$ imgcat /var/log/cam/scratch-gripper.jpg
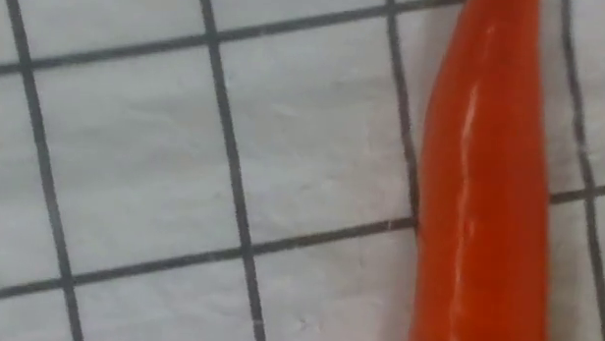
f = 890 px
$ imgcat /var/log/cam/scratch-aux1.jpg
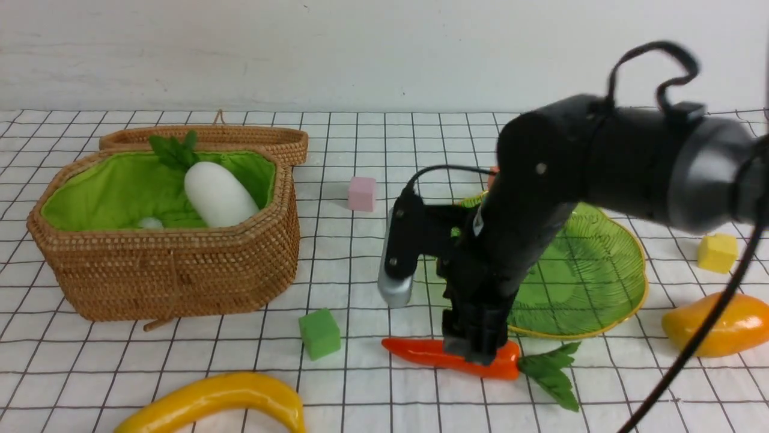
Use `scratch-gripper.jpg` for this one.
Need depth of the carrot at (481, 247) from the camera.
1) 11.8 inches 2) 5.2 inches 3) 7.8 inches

3

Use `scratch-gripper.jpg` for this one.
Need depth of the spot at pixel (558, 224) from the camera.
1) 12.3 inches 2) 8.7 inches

2

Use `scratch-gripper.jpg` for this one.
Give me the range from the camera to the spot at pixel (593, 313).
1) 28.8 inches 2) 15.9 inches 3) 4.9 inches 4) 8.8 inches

4

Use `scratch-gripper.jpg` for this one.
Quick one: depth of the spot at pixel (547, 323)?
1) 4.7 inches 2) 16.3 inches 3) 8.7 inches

3

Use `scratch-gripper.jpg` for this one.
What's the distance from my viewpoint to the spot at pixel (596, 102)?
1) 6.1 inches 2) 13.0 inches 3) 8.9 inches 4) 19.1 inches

3

